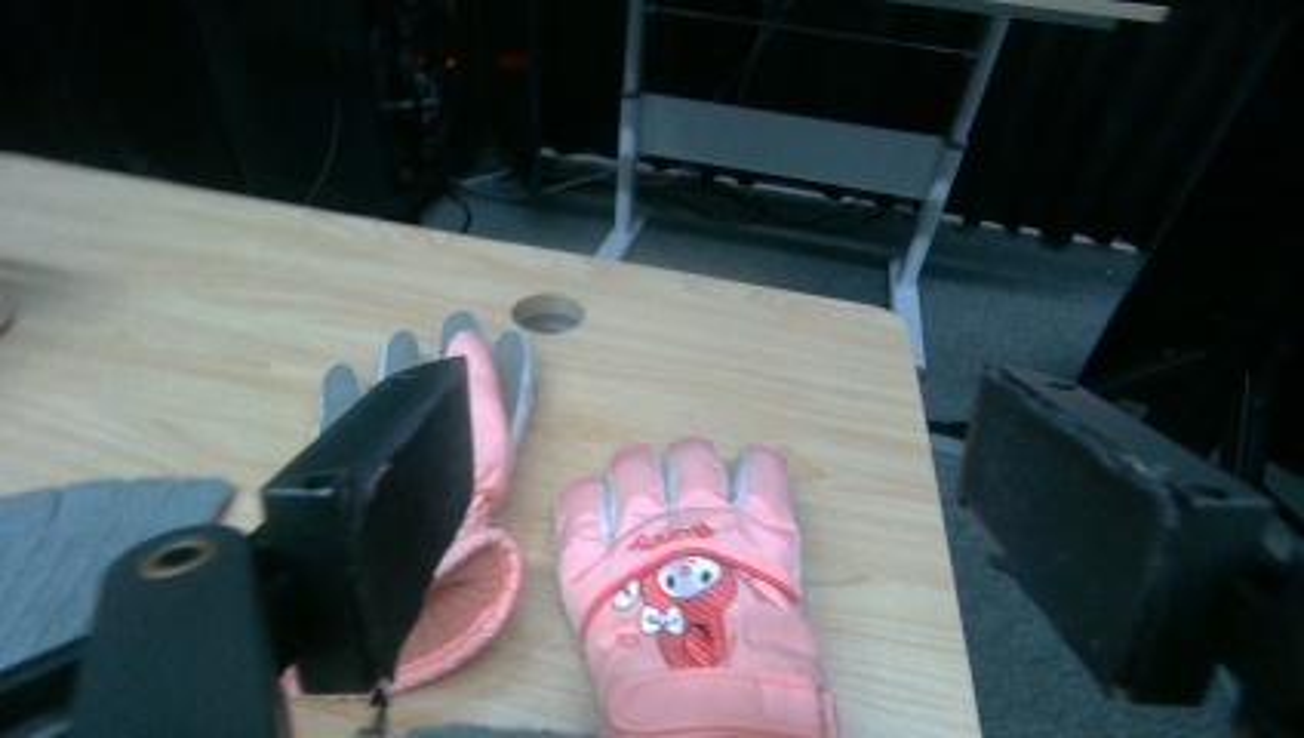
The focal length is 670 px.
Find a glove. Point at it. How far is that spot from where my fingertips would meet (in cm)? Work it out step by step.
Where the fingertips would meet: at (703, 407), depth ≈ 11.2 cm
Glove: at (678, 533), depth ≈ 26.5 cm
Ahead = object depth − fingertip depth = 26.5 − 11.2 = 15.3 cm
Right of the fingertips ≈ 0.2 cm
Down from the fingertips ≈ 5.9 cm
Total distance = √(ahead² + right² + down²) = √(15.3² + 0.2² + 5.9²) = 16.4 cm
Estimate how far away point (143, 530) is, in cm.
29.9
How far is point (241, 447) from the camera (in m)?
0.343
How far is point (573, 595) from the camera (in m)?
0.265
